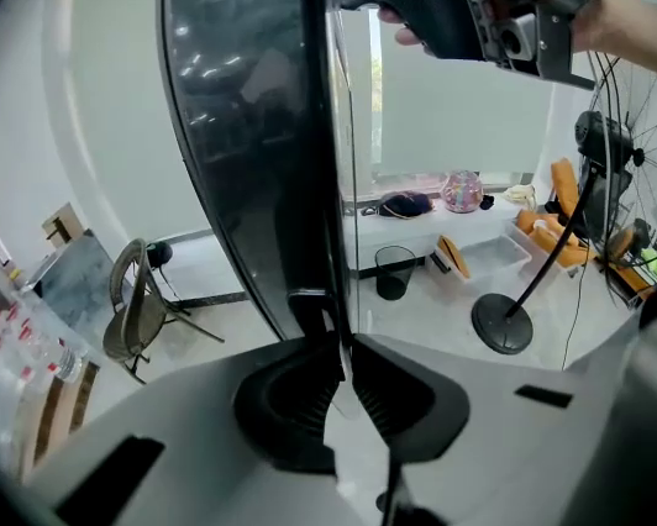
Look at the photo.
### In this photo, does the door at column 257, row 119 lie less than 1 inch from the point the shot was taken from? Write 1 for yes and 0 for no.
0

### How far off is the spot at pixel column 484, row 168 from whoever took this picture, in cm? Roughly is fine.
About 99 centimeters.

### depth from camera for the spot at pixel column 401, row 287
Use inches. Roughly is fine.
Estimated at 41 inches.

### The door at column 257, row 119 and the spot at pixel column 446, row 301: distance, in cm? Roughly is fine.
That's roughly 123 centimeters.

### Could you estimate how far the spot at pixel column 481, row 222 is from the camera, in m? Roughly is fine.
Estimated at 1.02 meters.

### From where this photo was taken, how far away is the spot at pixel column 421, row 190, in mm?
Around 1167 millimeters.

